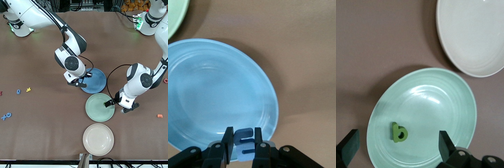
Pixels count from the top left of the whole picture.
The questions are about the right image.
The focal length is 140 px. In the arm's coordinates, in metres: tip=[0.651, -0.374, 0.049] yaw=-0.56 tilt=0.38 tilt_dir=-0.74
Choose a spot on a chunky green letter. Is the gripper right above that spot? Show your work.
Chunky green letter: at (399, 132)
Where the gripper would land: (389, 121)
Gap right in the picture: about 0.013 m
Gap up in the picture: about -0.019 m
Picture right, in the arm's axes = (cos(yaw), sin(yaw)) = (cos(-0.56), sin(-0.56)) = (0.847, -0.531)
Picture up, in the arm's axes = (-sin(yaw), cos(yaw)) = (0.531, 0.847)
Move = gap right * picture right + gap up * picture up = 0.013 * (0.847, -0.531) + (-0.019) * (0.531, 0.847) = (0.001, -0.023) m
Target = tip + move = (0.651, -0.374) + (0.001, -0.023) = (0.652, -0.397) m
Length of the move = sqrt(0.001^2 + (-0.023)^2) = 0.023 m
Lined up (within 0.02 m)? 0.023 >= 0.02, so no
